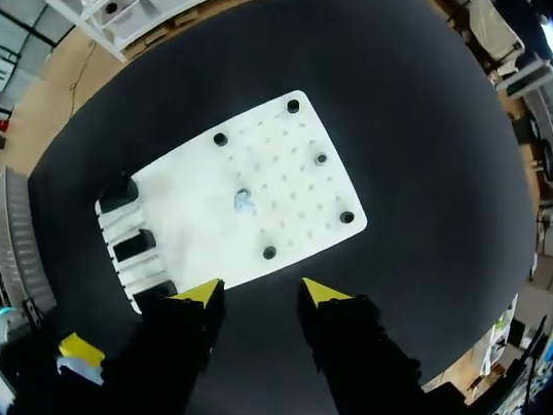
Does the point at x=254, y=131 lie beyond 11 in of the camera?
no
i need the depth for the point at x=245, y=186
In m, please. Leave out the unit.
0.209
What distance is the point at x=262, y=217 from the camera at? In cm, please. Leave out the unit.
20.8
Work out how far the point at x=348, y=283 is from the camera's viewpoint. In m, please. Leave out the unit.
0.211
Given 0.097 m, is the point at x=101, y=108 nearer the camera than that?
no
